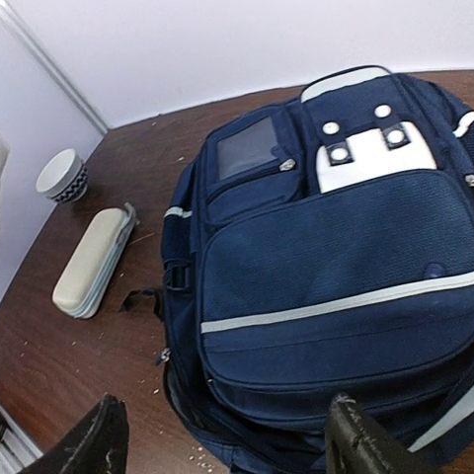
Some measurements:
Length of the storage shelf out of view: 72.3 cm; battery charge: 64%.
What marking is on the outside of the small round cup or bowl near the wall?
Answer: a dark patterned band
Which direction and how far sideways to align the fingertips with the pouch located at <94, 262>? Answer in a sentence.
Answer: The off-center distance of the pouch located at <94, 262> from the gripper centerline is 183 mm left.
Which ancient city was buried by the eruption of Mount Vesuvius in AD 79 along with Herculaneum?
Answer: Pompeii was buried by that eruption along with Herculaneum.
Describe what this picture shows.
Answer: A large navy backpack lies on a dark brown wooden surface next to a cream-coloured case and a small white cup or bowl, with two black gripper fingers at the bottom edge.
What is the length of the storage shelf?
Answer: The storage shelf is 72.3 cm long.
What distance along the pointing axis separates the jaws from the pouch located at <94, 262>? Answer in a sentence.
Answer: In the pointing direction, the distance still to close between the jaws and the pouch located at <94, 262> is 342 mm.
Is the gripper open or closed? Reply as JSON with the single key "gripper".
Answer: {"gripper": "open"}
